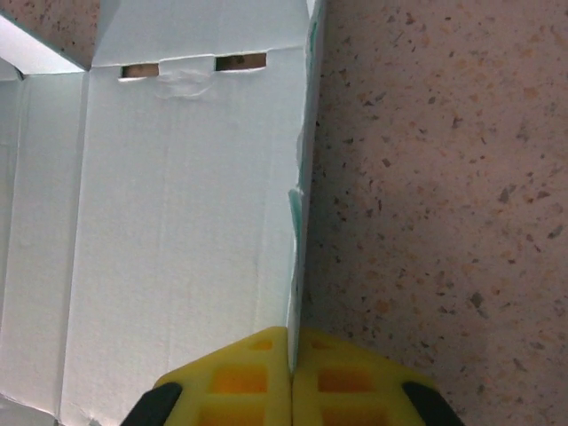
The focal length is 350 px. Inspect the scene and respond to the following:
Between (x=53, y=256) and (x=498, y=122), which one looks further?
(x=53, y=256)

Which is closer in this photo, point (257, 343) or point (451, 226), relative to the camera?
point (257, 343)

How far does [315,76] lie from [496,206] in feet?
0.226

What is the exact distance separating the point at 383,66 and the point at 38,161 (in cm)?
14.8

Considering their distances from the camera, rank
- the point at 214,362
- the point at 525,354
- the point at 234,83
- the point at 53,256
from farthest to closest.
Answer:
the point at 53,256 → the point at 234,83 → the point at 525,354 → the point at 214,362

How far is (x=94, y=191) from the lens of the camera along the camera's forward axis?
14.1cm

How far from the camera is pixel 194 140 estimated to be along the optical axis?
12.7 centimetres

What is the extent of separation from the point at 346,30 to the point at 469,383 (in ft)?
0.382

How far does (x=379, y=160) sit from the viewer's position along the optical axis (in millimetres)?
110

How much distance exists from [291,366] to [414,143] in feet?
0.246

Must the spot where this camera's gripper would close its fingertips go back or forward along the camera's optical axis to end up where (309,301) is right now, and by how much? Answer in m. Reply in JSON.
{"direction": "forward", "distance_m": 0.023}

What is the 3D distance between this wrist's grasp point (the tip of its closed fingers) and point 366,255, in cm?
3.8

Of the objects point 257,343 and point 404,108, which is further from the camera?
point 404,108

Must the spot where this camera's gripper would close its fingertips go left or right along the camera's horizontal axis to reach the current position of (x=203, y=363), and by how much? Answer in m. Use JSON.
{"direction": "left", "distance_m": 0.018}

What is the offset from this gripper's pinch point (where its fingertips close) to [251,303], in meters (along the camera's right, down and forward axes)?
(-0.013, -0.005, 0.027)

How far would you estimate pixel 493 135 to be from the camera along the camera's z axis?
100mm

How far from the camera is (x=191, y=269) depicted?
0.127m

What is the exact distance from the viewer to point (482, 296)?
0.101m

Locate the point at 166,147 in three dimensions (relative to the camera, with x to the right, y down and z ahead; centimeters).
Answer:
(-4.5, -2.6, 13.1)

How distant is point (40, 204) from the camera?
151mm

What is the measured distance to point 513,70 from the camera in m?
0.099

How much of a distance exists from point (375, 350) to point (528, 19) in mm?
107

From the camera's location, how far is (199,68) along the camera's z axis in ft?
0.417

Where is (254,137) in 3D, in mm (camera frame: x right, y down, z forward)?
(-11, -27, 120)

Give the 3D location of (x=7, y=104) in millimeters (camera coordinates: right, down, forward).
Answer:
(-127, -51, 157)

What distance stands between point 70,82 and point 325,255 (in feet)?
0.424

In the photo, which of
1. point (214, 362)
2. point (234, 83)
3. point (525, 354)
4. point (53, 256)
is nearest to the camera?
point (214, 362)
